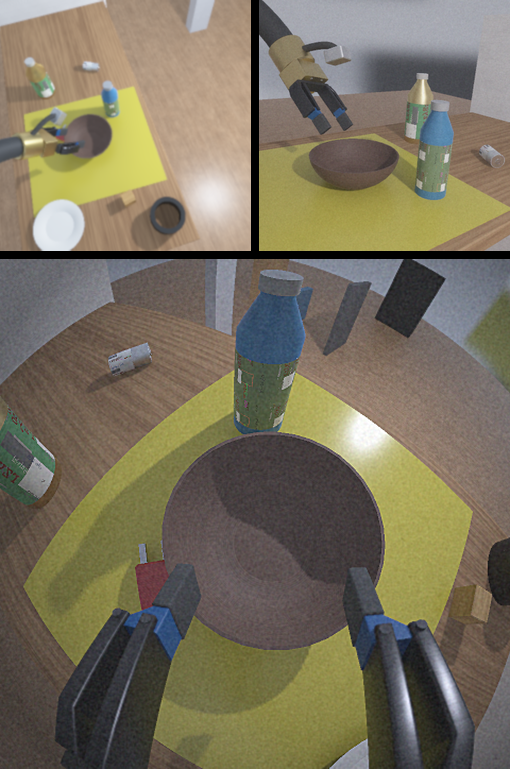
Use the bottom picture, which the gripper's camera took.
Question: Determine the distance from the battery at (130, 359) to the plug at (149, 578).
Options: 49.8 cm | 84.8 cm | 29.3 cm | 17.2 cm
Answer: 29.3 cm

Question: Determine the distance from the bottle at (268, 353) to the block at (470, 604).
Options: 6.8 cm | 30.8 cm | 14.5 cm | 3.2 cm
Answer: 30.8 cm

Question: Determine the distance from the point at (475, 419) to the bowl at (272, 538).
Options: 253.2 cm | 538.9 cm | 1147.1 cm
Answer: 253.2 cm

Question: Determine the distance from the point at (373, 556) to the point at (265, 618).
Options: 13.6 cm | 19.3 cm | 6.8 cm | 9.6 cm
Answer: 9.6 cm

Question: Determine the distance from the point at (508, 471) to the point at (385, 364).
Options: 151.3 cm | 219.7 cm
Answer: 151.3 cm

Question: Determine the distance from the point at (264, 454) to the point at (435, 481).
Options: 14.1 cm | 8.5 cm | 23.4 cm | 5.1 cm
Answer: 23.4 cm

